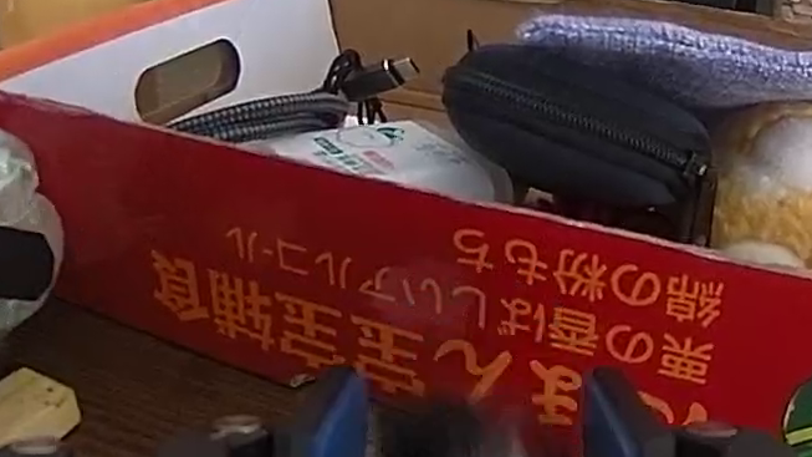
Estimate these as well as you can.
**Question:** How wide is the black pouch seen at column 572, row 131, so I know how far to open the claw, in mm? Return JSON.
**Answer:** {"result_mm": 33}

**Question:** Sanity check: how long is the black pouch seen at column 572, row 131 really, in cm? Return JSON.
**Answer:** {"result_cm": 7.0}

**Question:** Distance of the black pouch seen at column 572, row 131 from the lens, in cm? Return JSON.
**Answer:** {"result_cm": 22.4}

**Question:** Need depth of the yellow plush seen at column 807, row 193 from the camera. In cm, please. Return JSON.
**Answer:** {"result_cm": 22.1}

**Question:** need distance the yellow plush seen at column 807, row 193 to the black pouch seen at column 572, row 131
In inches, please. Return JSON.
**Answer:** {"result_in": 2.4}

